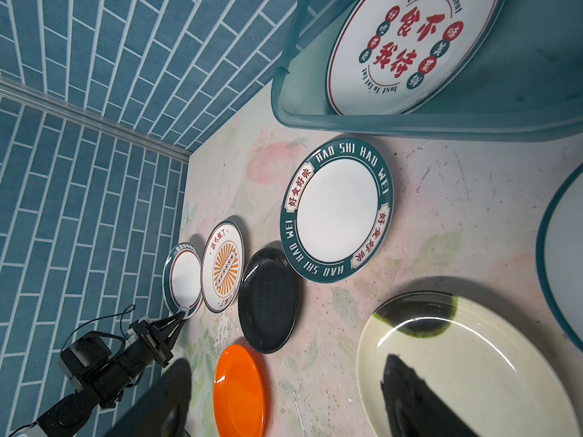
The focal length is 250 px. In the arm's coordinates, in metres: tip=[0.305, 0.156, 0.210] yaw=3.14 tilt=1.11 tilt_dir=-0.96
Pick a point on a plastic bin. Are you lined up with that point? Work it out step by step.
Plastic bin: at (540, 87)
Going straight down, the gripper lands at: (446, 342)
Error right in the picture ≈ 0.108 m
Error up in the picture ≈ 0.186 m
Picture right, in the arm's axes = (cos(yaw), sin(yaw)) = (cos(3.14), sin(3.14)) = (-1.000, 0.002)
Picture up, in the arm's axes = (-sin(yaw), cos(yaw)) = (-0.002, -1.000)
Move = error right · picture right + error up · picture up = 0.108 · (-1.000, 0.002) + 0.186 · (-0.002, -1.000) = (-0.108, -0.186) m
Goal = tip + move = (0.305, 0.156) + (-0.108, -0.186) = (0.197, -0.030) m
Length of the move = √((-0.108)² + (-0.186)²) = 0.215 m
Lined up (within 0.02 m)? 0.215 ≥ 0.02, so no
